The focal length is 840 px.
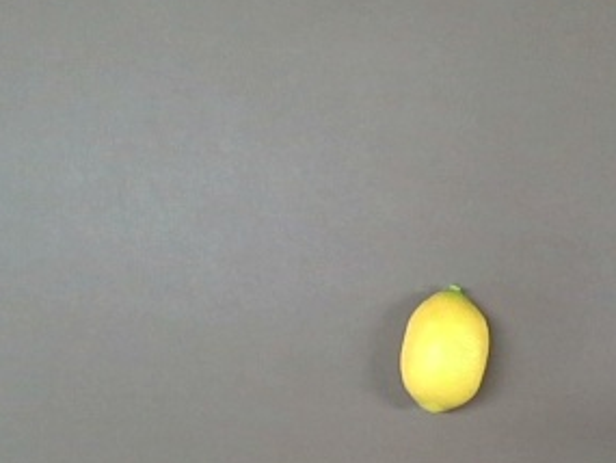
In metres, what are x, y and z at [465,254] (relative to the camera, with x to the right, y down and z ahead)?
(0.122, 0.017, 0.638)

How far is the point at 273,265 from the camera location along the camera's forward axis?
65.7cm

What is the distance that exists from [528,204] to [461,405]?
163 millimetres

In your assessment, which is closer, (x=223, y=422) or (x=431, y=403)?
(x=431, y=403)

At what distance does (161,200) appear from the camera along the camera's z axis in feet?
2.205

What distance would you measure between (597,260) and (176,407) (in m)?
0.345

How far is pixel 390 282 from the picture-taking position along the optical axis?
2.112ft

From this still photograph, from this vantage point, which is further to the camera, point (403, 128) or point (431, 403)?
point (403, 128)

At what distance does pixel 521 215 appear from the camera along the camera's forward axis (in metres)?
0.635

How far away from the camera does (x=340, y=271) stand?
2.131 ft

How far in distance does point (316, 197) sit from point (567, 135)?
0.651 ft

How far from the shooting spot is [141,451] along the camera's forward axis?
2.161 ft

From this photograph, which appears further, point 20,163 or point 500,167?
point 20,163

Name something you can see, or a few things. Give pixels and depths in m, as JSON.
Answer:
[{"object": "lemon", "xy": [446, 349], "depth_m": 0.579}]

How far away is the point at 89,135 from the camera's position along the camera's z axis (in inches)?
26.91

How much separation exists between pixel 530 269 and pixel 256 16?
0.939 feet

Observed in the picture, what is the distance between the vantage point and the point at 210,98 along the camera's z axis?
2.209 feet

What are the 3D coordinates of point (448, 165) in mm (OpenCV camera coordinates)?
(109, -50, 645)
